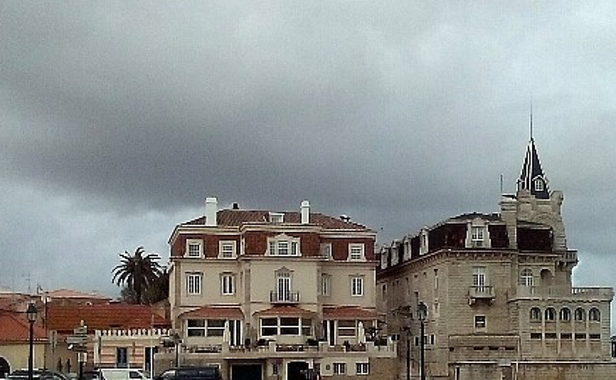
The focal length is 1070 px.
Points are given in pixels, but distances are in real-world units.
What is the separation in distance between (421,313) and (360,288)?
3812 centimetres

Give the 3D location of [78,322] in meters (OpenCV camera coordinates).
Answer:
(-15.42, 8.92, 72.40)

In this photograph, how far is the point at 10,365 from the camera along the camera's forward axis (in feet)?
219

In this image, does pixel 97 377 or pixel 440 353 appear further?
pixel 440 353

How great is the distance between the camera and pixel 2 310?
238 ft

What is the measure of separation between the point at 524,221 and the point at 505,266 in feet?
19.0

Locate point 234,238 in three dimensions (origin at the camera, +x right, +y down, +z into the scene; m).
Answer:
(-5.01, 3.29, 72.52)

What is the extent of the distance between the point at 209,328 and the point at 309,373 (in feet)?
32.3

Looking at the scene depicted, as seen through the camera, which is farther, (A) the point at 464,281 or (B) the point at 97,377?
(A) the point at 464,281

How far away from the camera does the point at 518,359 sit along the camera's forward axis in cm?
6928

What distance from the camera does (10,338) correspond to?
67457 millimetres

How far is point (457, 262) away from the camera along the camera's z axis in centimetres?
7314

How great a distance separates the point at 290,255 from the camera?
71101mm

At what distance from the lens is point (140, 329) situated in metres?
69.7

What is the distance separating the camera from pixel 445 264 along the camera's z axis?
73234mm

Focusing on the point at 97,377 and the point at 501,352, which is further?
the point at 501,352

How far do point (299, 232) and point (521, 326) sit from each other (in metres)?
16.4

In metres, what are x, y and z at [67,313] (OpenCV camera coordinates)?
(-16.45, 8.49, 73.64)

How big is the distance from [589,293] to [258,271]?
2280 centimetres

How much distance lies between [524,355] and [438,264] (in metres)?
8.65

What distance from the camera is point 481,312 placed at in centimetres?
7321
